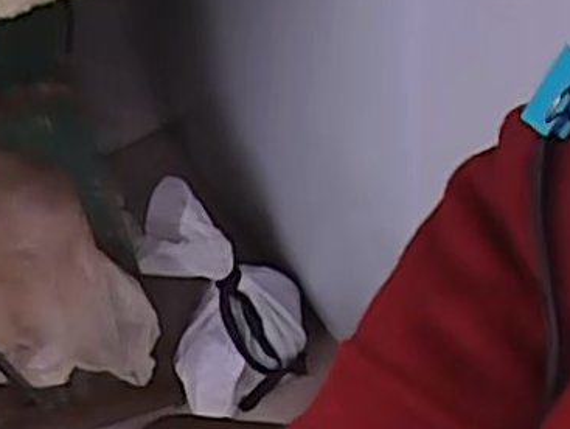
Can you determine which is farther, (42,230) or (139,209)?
(139,209)

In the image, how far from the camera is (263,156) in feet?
3.48

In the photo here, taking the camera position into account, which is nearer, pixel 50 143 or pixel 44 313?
pixel 50 143

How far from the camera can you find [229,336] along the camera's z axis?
1.09 meters

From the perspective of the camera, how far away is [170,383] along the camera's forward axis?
44.85 inches

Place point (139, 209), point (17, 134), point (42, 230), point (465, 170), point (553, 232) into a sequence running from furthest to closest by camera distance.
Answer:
point (139, 209) → point (42, 230) → point (17, 134) → point (465, 170) → point (553, 232)

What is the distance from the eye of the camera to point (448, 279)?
0.40m

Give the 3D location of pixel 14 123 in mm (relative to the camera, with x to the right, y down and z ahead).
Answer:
(-223, -75, 795)

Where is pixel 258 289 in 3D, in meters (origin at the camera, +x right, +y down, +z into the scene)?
(-0.031, 0.089, 1.116)

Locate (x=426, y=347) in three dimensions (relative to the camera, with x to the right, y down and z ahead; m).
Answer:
(0.058, 0.055, 0.388)

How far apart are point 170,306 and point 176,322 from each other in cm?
3.3

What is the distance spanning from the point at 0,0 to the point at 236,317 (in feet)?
2.12

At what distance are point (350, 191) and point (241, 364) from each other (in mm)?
239

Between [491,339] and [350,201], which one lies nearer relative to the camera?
[491,339]

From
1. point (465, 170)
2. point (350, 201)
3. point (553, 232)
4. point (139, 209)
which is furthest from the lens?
point (139, 209)

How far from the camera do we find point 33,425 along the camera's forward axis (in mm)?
1094

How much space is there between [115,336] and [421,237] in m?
0.60

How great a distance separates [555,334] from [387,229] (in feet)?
2.75

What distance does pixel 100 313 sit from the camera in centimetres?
95.0

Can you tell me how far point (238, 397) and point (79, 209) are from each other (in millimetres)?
325

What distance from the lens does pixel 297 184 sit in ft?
3.64

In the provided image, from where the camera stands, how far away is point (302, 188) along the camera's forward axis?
3.676 ft

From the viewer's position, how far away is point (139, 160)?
4.882 feet
